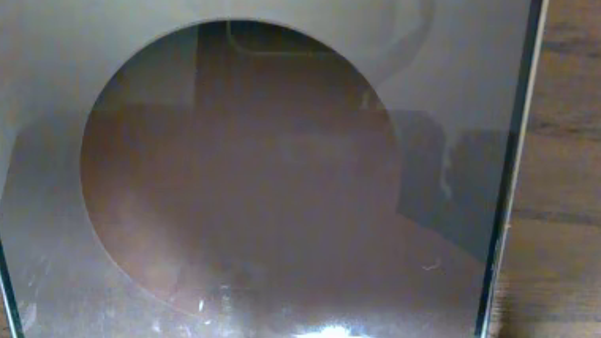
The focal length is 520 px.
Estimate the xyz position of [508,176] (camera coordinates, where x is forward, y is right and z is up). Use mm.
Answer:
(84, 33, -1)

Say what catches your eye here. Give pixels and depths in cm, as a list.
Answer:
- phone (242,177): 7.8 cm

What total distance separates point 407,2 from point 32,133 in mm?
57

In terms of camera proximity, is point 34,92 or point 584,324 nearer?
point 34,92

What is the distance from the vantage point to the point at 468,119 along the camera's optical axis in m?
0.079

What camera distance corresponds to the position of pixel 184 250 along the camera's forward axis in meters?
0.082

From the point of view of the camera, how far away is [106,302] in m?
0.083

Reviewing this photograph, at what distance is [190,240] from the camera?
81 millimetres

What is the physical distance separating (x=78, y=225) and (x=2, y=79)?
0.024 m

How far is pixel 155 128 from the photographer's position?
7.5 centimetres

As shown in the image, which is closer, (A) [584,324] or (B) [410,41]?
(B) [410,41]

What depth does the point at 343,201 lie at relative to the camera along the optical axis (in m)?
0.081

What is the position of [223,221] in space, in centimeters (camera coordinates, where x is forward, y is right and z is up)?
(8.0, -1.2, -0.8)

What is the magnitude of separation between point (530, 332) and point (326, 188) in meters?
0.050

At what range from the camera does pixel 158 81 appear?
7.2 cm

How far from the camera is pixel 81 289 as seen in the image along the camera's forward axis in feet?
0.270

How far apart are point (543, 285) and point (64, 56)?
0.288ft
